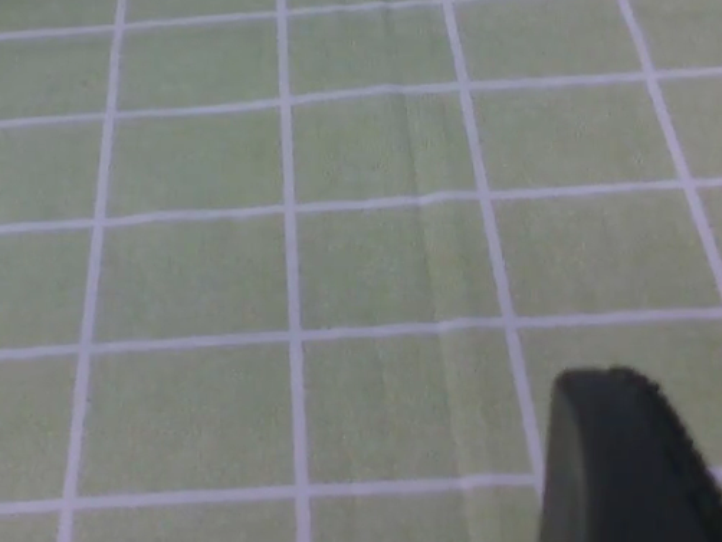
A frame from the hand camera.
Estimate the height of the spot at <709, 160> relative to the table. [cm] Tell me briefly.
The spot at <709, 160> is 0.0 centimetres above the table.

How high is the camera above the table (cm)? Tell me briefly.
The lens's height over the table is 23.3 centimetres.

